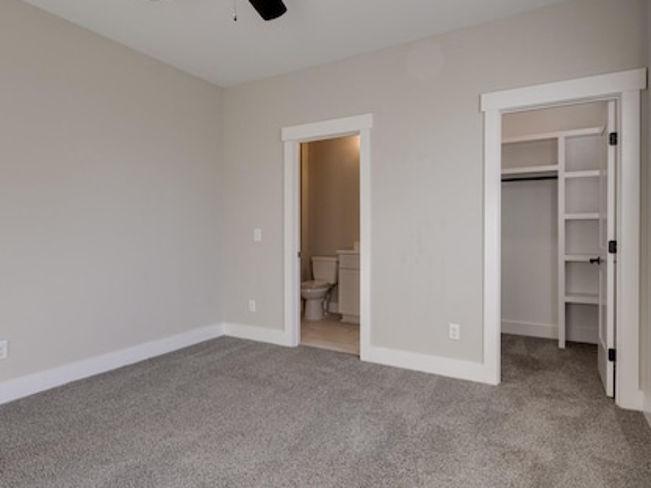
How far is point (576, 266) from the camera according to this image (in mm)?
4298

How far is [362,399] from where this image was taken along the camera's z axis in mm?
2850

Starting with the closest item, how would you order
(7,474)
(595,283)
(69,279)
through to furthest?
(7,474) → (69,279) → (595,283)

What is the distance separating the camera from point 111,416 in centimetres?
245

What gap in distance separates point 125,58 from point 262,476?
126 inches

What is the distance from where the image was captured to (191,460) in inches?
79.6

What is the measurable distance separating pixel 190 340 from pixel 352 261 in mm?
2017

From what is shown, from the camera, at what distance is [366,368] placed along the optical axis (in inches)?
137

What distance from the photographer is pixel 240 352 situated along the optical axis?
3.79 m

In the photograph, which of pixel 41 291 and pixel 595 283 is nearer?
pixel 41 291

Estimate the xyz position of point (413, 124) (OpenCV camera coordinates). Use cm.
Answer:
(67, -94, 343)

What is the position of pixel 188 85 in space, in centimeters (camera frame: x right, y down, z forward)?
(-132, -151, 395)

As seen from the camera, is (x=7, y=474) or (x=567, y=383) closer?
(x=7, y=474)

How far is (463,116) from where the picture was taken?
10.6ft

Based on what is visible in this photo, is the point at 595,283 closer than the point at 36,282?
No

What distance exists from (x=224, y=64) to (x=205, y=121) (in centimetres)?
63

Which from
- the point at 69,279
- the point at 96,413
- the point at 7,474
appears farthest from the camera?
the point at 69,279

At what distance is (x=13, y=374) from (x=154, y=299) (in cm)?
118

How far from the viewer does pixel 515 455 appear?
7.16 ft

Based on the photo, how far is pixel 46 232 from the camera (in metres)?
2.81

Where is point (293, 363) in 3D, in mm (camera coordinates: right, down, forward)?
(-284, 985, 3542)

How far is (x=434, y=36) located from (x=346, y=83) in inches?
30.4

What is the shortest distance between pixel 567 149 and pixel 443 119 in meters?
1.61
